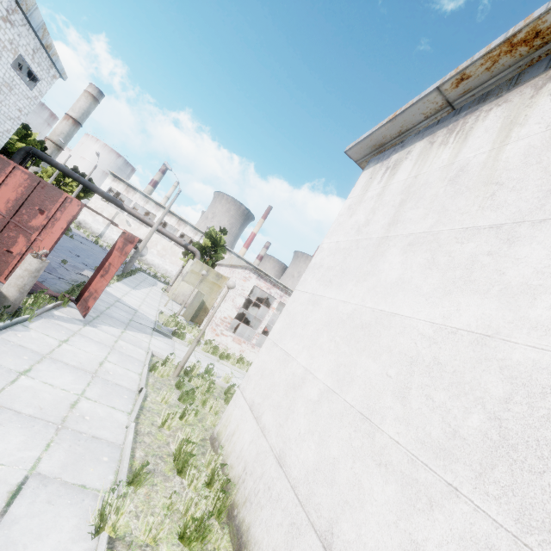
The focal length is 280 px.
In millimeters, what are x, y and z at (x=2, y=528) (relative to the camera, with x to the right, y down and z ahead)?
(-2581, 2386, 2602)

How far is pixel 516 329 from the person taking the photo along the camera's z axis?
250cm

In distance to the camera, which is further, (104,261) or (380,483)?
(104,261)

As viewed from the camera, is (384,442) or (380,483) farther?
(384,442)

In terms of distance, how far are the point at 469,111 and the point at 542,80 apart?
1.07 meters

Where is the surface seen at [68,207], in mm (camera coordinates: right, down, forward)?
(-6159, -2010, 8195)

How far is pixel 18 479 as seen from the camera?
10.2ft

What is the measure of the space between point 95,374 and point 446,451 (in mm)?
6668

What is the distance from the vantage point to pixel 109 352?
24.9 ft

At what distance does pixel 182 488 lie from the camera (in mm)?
4406

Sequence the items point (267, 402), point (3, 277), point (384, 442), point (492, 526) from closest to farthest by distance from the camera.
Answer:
point (492, 526) < point (384, 442) < point (267, 402) < point (3, 277)

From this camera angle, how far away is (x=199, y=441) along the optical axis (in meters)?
5.80

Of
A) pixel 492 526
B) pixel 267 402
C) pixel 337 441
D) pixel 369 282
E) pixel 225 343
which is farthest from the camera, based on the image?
pixel 225 343

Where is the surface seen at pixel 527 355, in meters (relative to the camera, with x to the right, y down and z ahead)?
(2.14, 0.68, 2.34)

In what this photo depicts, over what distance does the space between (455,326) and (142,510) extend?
15.0 ft

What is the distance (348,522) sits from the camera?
2.80 meters

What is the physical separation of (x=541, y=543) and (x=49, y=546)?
4.14 meters

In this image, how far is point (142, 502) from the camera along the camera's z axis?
12.4ft

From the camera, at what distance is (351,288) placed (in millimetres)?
4902

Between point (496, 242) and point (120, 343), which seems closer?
point (496, 242)

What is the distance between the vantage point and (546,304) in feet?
7.95

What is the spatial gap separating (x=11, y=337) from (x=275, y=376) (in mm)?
5533

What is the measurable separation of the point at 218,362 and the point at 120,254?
6698mm
